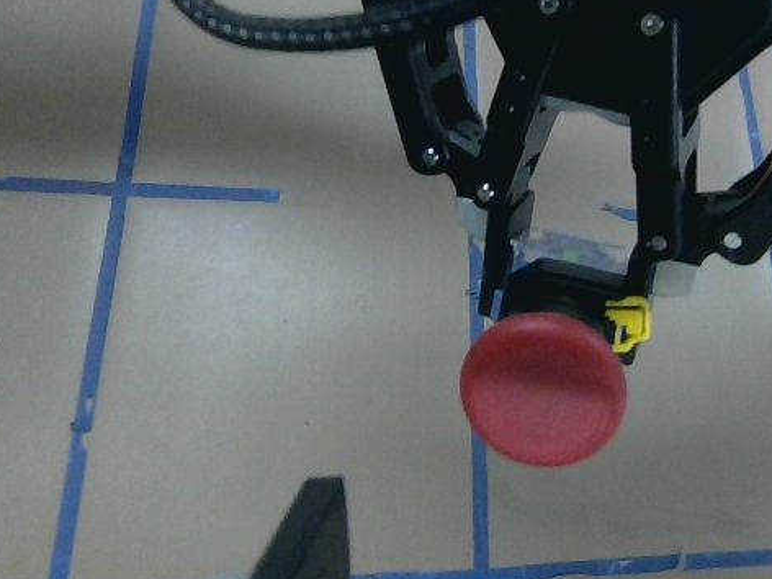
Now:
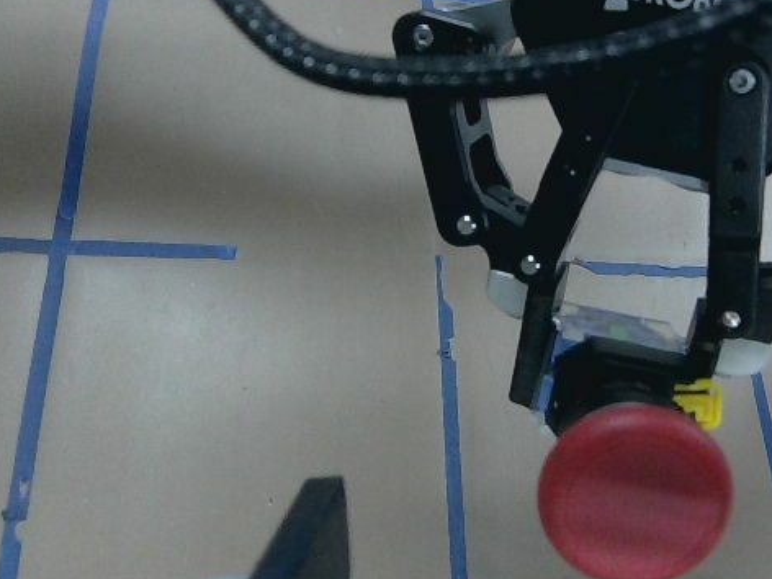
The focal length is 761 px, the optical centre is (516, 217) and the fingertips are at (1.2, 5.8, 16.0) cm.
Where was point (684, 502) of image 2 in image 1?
[581, 396]
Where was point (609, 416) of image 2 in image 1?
[519, 320]
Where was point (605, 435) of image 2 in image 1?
[513, 336]
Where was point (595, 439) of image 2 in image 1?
[504, 339]
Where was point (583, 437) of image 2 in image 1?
[494, 337]
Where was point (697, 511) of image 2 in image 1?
[593, 404]
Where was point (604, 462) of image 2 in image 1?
[514, 359]
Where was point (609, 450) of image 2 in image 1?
[517, 349]
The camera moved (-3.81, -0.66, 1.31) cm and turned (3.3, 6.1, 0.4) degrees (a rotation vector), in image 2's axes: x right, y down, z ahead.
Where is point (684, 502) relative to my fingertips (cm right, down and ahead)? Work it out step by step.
Match in image 1: (581, 396)
Lens distortion: small
Without the rotation = (581, 396) rotated by (-3.3, -6.1, -0.4) degrees = (502, 442)
Disparity in x = 502 - 684 = -182 px
Pixels from centre = 502 - 516 = -14 px
Depth = (focal length * move right - pixels from centre * move ahead) / disparity = (761 * (-3.81) - (-14) * 1.31) / (-182) = (-2899.41 - (-18.34)) / (-182) = -2881.07 / (-182) = 15.8 cm
Right of the camera = (x - centre x) * depth / focal length = (684 - 516) * 15.8 / 761 = 3.5 cm
Down from the camera = (y - centre y) * depth / focal length = (502 - 217) * 15.8 / 761 = 5.9 cm
From the fingertips = (right, down, depth) - fingertips = (3.5, 5.9, 15.8) - (1.2, 5.8, 16.0) = (2.3, 0.1, -0.2) cm
Between the fingers? maybe
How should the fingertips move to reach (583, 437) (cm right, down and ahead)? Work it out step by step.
Match in image 1: (494, 337)
Lens distortion: small
Without the rotation = (494, 337) rotated by (-3.3, -6.1, -0.4) degrees = (413, 384)
Disparity in x = 413 - 583 = -170 px
Pixels from centre = 413 - 516 = -103 px
Depth = (focal length * move right - pixels from centre * move ahead) / disparity = (761 * (-3.81) - (-103) * 1.31) / (-170) = (-2899.41 - (-134.93)) / (-170) = -2764.48 / (-170) = 16.3 cm
Right of the camera = (x - centre x) * depth / focal length = (583 - 516) * 16.3 / 761 = 1.4 cm
Down from the camera = (y - centre y) * depth / focal length = (437 - 217) * 16.3 / 761 = 4.7 cm
From the fingertips = (right, down, depth) - fingertips = (1.4, 4.7, 16.3) - (1.2, 5.8, 16.0) = (0.2, -1.1, 0.3) cm
Between the fingers? maybe
